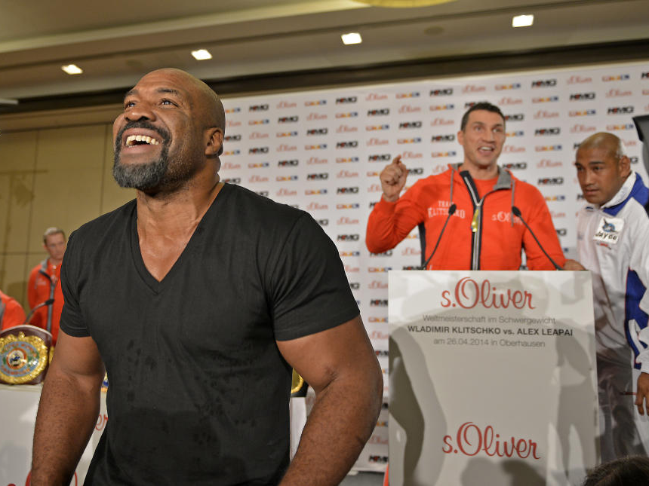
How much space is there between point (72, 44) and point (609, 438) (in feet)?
17.2

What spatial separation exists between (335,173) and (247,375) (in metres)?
3.90

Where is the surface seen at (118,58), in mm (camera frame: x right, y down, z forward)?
(-2005, -1802, 5354)

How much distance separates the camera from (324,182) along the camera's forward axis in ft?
16.1

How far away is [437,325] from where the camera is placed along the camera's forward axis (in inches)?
83.2

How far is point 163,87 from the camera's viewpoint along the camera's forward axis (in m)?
1.28

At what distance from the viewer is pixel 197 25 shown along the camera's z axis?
477 centimetres

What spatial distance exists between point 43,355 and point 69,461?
1701 mm

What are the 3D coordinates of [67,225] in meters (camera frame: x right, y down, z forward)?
(-3.10, -0.21, 6.62)

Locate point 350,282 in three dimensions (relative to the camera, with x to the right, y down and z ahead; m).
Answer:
(0.22, 0.33, 4.66)

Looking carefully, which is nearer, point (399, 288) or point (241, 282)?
point (241, 282)

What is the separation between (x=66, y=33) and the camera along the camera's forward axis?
16.9ft

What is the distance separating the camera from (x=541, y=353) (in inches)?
79.6

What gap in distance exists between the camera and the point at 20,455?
8.08 ft

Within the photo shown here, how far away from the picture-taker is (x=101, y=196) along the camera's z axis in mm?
6531

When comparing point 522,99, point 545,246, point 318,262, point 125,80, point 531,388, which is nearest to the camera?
point 318,262

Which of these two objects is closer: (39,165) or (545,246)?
(545,246)

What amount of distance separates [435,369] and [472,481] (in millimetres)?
401

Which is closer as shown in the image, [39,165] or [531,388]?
[531,388]

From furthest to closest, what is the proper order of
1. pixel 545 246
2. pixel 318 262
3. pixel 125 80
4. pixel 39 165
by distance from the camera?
pixel 39 165 > pixel 125 80 > pixel 545 246 > pixel 318 262

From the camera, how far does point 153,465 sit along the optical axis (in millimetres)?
1107

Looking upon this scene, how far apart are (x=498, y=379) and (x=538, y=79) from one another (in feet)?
11.2

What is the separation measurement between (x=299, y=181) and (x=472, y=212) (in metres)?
2.16
